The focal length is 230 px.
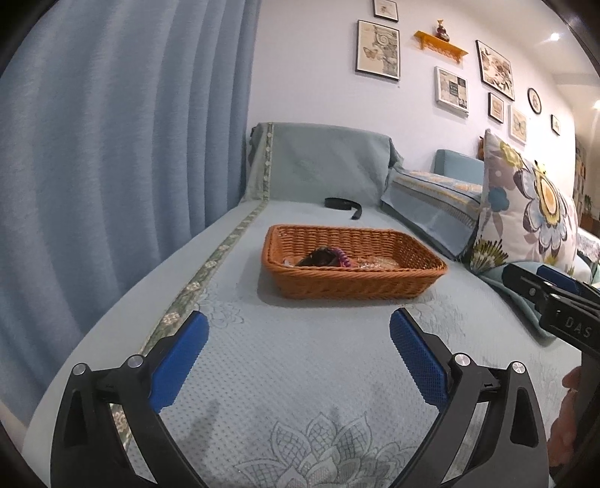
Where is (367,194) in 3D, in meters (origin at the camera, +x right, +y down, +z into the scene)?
(0.371, -0.294, 1.206)

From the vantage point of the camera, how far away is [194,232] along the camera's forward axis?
758 millimetres

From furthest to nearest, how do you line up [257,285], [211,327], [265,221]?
[265,221] → [257,285] → [211,327]

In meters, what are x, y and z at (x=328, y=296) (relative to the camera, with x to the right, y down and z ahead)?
(0.043, 0.071, 0.336)

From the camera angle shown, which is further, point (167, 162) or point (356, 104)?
point (356, 104)

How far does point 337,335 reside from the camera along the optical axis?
26.8cm

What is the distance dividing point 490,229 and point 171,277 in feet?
2.380

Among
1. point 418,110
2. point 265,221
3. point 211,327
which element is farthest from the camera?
point 418,110

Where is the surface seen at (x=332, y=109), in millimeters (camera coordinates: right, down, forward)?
(205, -855, 1234)

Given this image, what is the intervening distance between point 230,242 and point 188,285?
0.683ft

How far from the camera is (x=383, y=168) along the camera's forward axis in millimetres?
1196

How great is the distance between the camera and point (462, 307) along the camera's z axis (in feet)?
1.047

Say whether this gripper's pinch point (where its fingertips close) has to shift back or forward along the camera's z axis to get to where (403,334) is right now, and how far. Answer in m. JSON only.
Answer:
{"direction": "back", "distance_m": 0.034}

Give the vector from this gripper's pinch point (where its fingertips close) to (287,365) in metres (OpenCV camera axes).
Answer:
(-0.013, 0.088, 0.090)

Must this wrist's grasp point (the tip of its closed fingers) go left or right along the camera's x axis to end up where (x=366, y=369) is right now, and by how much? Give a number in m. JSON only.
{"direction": "right", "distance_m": 0.072}

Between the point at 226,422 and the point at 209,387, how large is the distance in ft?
0.142

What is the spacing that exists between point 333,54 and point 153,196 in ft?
4.546

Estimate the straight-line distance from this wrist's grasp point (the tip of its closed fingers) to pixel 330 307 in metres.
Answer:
0.202

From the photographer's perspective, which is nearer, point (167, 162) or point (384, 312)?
point (384, 312)

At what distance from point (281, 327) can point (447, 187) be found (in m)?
0.783

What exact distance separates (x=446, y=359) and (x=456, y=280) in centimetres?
46.3

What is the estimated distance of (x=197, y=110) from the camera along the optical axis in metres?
0.618

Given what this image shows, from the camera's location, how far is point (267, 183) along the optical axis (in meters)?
1.201

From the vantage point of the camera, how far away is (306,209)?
3.380 feet

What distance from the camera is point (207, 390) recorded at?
0.584 feet

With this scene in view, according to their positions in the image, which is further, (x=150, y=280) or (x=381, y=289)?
(x=150, y=280)

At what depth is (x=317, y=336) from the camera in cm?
26.3
